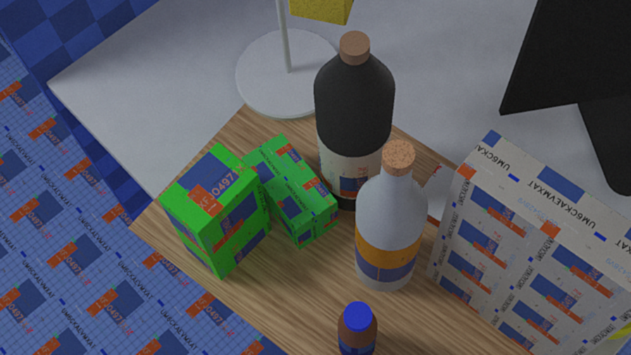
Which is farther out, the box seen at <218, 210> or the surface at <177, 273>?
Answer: the surface at <177, 273>
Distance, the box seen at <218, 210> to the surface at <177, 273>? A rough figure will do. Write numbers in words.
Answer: eight hundred eighty-nine millimetres
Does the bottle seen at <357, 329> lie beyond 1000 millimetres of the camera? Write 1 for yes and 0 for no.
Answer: 0
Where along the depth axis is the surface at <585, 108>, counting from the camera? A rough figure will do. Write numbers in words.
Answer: one thousand nine millimetres
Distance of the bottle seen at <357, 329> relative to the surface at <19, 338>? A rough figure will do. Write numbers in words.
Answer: one thousand ninety-nine millimetres
